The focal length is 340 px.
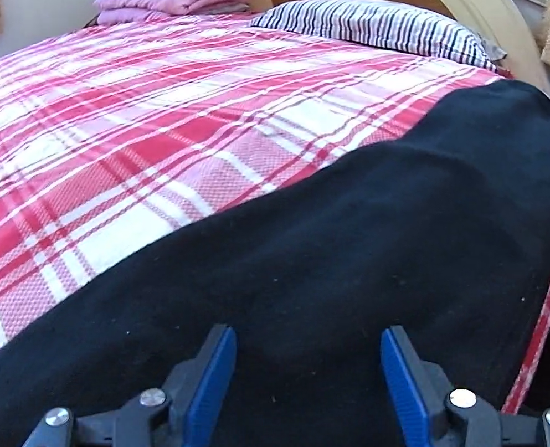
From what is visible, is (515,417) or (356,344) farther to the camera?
(356,344)

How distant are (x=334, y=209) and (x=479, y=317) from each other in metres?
0.085

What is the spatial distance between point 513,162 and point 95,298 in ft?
0.817

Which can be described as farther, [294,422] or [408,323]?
[408,323]

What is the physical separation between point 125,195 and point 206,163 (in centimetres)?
5.5

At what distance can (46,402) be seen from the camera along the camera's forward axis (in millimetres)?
83

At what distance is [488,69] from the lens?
0.531m

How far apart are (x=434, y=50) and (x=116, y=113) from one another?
62.8cm

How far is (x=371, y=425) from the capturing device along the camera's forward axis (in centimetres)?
9.2

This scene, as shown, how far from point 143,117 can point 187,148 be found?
9.2 cm

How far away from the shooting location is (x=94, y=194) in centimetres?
18.9

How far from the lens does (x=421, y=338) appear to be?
114 mm

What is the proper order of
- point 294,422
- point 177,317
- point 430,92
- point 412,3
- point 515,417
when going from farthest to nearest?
point 412,3
point 430,92
point 177,317
point 294,422
point 515,417

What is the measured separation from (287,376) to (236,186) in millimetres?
120

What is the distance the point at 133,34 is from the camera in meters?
0.754

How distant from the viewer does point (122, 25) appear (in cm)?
95.3

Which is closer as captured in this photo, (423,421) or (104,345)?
(423,421)

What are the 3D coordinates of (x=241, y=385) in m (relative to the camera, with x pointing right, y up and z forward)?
(-0.012, -0.052, 0.102)

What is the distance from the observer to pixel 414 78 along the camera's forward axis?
1.201 ft

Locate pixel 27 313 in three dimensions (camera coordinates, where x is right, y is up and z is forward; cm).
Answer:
(-11.9, -3.9, 12.6)

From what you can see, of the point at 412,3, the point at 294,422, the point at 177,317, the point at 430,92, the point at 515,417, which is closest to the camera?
the point at 515,417

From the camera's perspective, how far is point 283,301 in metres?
0.126

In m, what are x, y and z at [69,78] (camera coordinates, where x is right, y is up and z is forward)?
(-0.323, 0.227, 0.423)
